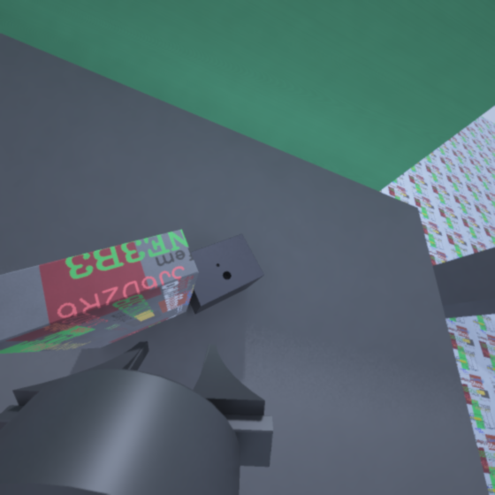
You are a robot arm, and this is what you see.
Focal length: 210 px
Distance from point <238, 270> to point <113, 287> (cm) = 15
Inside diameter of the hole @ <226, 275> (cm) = 1
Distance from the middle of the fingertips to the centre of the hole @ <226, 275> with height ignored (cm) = 9
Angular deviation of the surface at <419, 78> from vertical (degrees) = 0
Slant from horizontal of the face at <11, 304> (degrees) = 0
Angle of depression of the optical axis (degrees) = 60
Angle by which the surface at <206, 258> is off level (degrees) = 0
